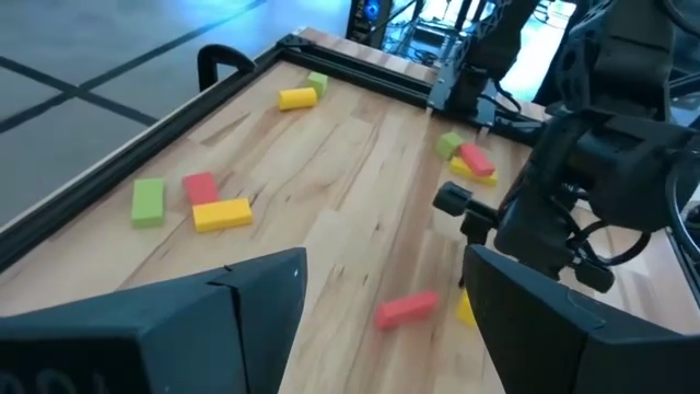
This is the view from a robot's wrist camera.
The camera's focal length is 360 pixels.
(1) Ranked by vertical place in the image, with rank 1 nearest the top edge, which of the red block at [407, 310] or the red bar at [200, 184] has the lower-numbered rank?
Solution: The red bar
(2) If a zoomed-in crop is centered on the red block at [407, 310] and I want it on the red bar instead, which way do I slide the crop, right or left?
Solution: Left
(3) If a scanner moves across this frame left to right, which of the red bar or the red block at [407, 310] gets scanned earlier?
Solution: The red bar
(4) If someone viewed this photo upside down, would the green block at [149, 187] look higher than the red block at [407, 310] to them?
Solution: No
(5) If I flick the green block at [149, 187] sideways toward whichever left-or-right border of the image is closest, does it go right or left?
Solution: Left
